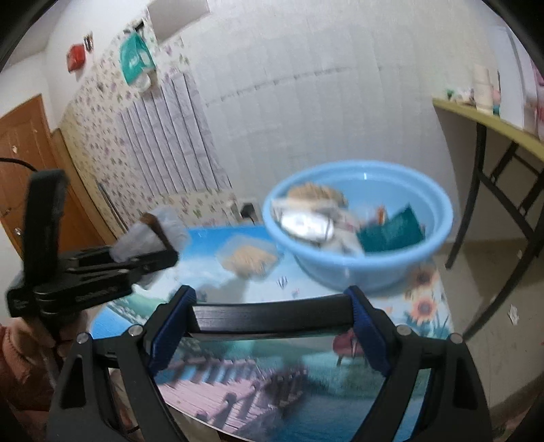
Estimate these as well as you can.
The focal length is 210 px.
(1) what depth is the spot at x=401, y=162 at
In inches, please.
Solution: 25.3 in
(2) Estimate the distance between the camera and the spot at x=346, y=393. In inches, please.
Solution: 5.6 in
(3) Estimate depth: the spot at x=192, y=244. In inches, please.
Solution: 17.1 in
(4) Find the depth of the spot at x=175, y=312. In inches, please.
Solution: 3.3 in
(5) How far away does the spot at x=149, y=313 sit from the point where this was shot in inches?
Solution: 11.3 in
(6) Give the 3D distance separating the spot at x=154, y=167 and the spot at x=149, y=313. In inches, please.
Solution: 38.6 in
